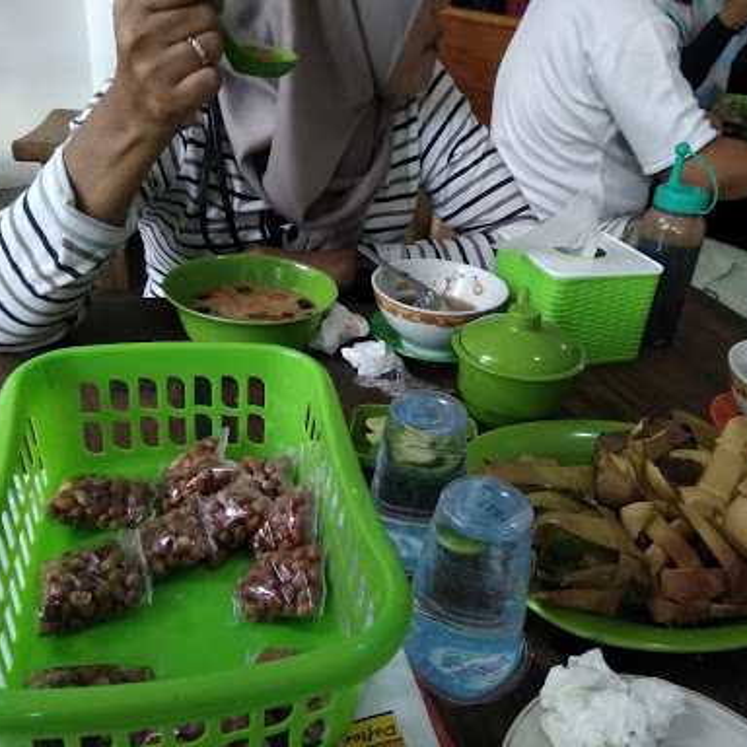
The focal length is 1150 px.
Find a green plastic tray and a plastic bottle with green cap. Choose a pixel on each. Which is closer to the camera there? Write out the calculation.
Green plastic tray: at (615, 627), depth ≈ 63.4 cm
Plastic bottle with green cap: at (674, 242), depth ≈ 96.4 cm
Compare the depths: 63.4 < 96.4
Closer: green plastic tray
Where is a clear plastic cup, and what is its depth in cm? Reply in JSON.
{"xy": [473, 592], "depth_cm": 60.9}
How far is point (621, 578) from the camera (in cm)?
63.7
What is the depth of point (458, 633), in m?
0.62
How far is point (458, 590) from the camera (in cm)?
61.4
